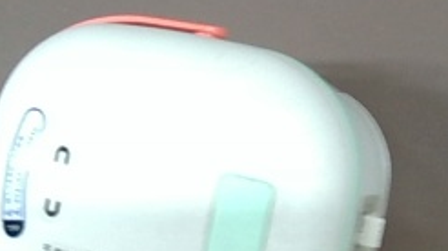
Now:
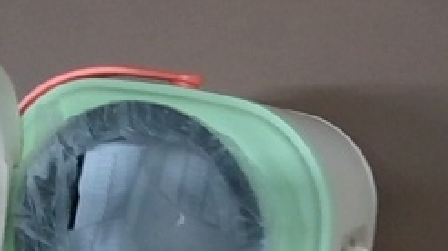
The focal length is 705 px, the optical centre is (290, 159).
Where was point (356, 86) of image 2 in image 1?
[372, 63]
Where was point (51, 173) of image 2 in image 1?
moved
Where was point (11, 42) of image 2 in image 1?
[21, 7]
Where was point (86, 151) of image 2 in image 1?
moved
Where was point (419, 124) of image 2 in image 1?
[435, 103]
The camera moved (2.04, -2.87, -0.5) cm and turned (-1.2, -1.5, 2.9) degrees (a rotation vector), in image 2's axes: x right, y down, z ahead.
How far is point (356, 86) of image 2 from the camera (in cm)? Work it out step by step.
Match in image 1: (372, 63)
Lens distortion: small
Without the rotation = (372, 63) rotated by (1.2, 1.5, -2.9) degrees = (386, 43)
Disparity in y = 43 - 86 = -43 px
Pixels from centre = 43 - 159 = -116 px
Depth = (focal length * move down - pixels from centre * move ahead) / disparity = (705 * (-2.87) - (-116) * (-0.5)) / (-43) = (-2023.35 - 58) / (-43) = -2081.35 / (-43) = 48.4 cm
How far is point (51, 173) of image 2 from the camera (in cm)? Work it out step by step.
Match in image 1: it moved, so can't triangulate
Depth: about 34.0 cm
